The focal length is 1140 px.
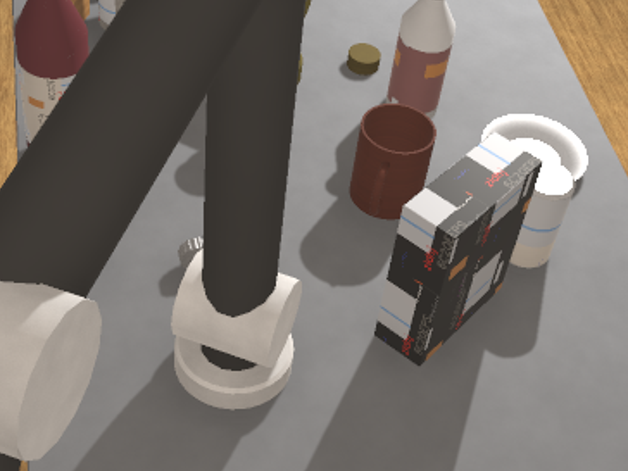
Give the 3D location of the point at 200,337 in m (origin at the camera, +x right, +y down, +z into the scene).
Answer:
(-0.110, 0.100, 1.125)

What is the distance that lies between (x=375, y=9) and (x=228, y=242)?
30.07 inches

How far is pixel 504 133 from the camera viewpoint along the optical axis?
4.961 ft

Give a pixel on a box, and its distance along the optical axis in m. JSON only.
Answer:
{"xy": [454, 245], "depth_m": 1.100}

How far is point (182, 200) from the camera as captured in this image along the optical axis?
1.376m

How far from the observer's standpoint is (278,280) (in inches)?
44.11

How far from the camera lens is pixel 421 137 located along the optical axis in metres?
1.386

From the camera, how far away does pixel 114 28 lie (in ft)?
2.331

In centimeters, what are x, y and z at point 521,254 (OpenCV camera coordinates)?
(24.6, 2.2, 133.9)

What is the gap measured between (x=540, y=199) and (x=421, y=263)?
208mm

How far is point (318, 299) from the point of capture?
1290mm

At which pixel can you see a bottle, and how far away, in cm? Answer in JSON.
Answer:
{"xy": [423, 50], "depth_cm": 143.9}

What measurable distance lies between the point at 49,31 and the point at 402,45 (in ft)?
1.466

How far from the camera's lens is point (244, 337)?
1.105m

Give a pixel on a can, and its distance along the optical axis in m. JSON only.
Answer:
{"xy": [544, 216], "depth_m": 1.291}

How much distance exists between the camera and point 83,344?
0.646 metres
